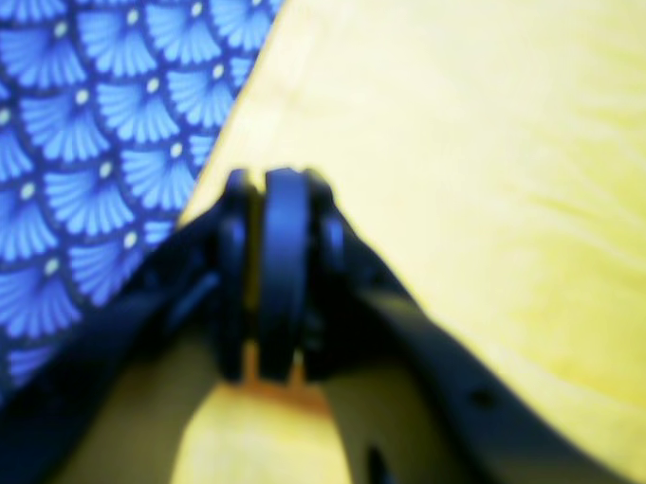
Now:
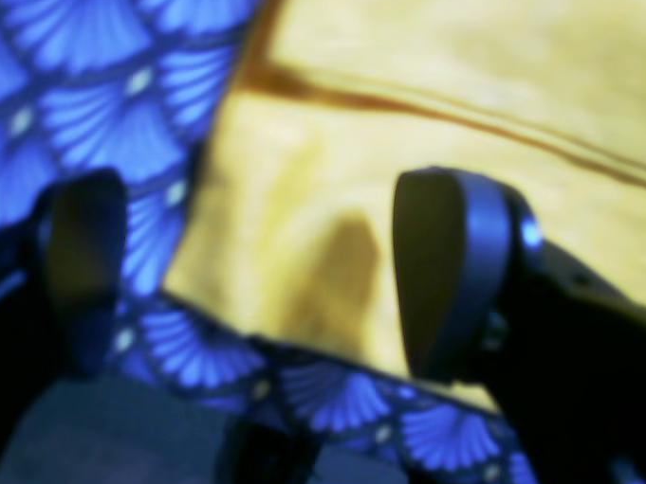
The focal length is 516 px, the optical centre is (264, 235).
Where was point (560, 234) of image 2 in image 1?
out of view
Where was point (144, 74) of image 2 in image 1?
out of view
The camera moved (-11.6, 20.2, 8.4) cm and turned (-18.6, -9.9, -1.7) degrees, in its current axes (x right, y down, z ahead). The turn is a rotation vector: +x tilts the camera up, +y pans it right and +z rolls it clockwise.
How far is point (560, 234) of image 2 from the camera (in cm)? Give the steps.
In image 1: out of view, so can't triangulate
Depth by eye ≈ 13.8 cm
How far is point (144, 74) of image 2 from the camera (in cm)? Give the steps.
In image 1: out of view, so can't triangulate
Depth by eye ≈ 12.1 cm
